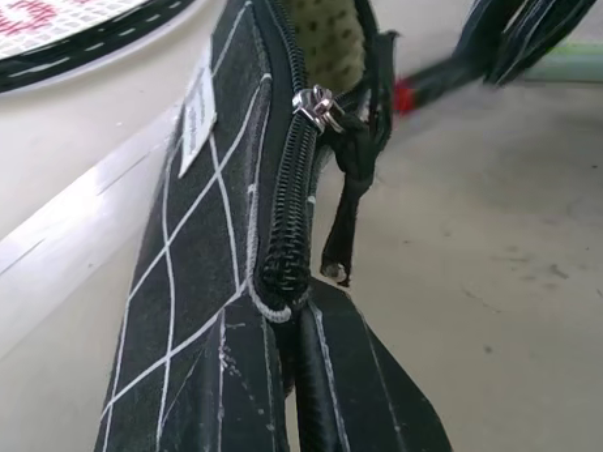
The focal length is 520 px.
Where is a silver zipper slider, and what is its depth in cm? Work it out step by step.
Location: (315, 101)
Opposite edges: (300, 90), (340, 124)
Size in pixels = sqrt((340 - 300)**2 + (124 - 90)**2) = 52 px
Physical size ~ 1.0 cm
Depth = focal length * physical size / size in pixels = 520 * 1.0 / 52 = 10.0 cm
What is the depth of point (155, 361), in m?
0.148
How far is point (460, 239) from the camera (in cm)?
21.4
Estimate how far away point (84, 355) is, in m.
0.197
